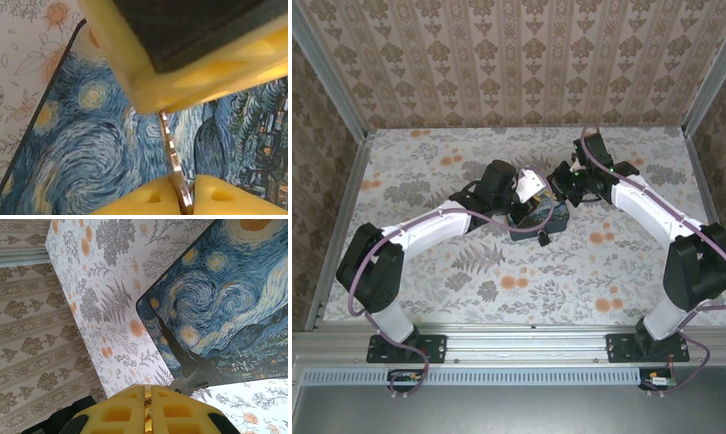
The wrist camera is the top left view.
<question>Distance of the spot at (225, 165) from the lens?
[a] 56 mm [b] 168 mm [c] 97 mm</question>
<answer>[b]</answer>
<question>Can you tell me whether the spot at (246, 200) or the blue swirl-print rectangular mat at (80, 158) is closer to the camera?
[a] the spot at (246, 200) [b] the blue swirl-print rectangular mat at (80, 158)</question>
<answer>[a]</answer>
<question>The spot at (35, 1) and the blue swirl-print rectangular mat at (80, 158): distance?
[a] 299 mm [b] 187 mm</question>
<answer>[b]</answer>
<question>How far does the camera sit from the spot at (94, 73)?
[a] 135 mm [b] 282 mm [c] 407 mm [d] 195 mm</question>
<answer>[d]</answer>
<question>How far is the spot at (78, 17) from me, looking through this camera?
[a] 302 mm [b] 458 mm</question>
<answer>[a]</answer>
<question>Depth to the spot at (35, 1), please.
[a] 174 mm [b] 316 mm</question>
<answer>[b]</answer>
<question>Let me know the depth of the spot at (38, 53).
[a] 792 mm [b] 1293 mm [c] 297 mm [d] 485 mm</question>
<answer>[c]</answer>
<question>Find the depth of the spot at (78, 130).
[a] 53 mm [b] 99 mm [c] 186 mm</question>
<answer>[c]</answer>
